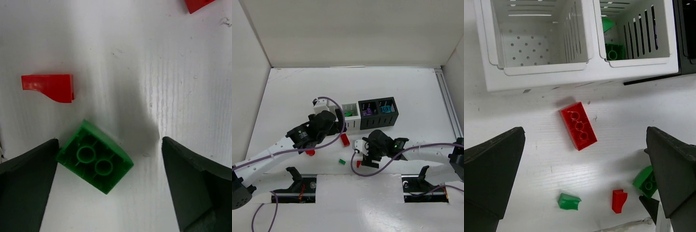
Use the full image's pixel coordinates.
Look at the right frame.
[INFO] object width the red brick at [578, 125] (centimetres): 3.4
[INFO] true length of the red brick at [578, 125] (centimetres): 6.4
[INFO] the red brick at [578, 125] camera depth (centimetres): 29.8
